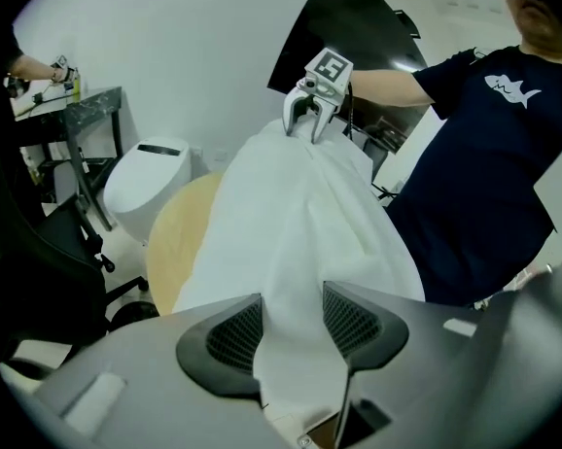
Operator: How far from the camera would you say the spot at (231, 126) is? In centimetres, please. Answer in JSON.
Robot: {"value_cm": 91.3}
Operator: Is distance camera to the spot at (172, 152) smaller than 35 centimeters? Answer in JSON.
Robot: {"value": false}
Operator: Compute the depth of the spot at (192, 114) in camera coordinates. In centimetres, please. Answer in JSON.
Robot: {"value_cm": 75.7}
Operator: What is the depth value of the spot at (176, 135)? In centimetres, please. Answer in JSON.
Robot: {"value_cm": 82.7}
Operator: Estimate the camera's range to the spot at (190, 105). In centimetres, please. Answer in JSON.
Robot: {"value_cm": 70.7}
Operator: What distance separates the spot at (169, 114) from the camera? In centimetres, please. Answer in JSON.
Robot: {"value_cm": 69.9}
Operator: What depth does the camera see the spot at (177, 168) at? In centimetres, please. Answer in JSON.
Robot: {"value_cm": 69.3}
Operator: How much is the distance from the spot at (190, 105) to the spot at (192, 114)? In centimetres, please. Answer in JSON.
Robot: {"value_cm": 6.2}
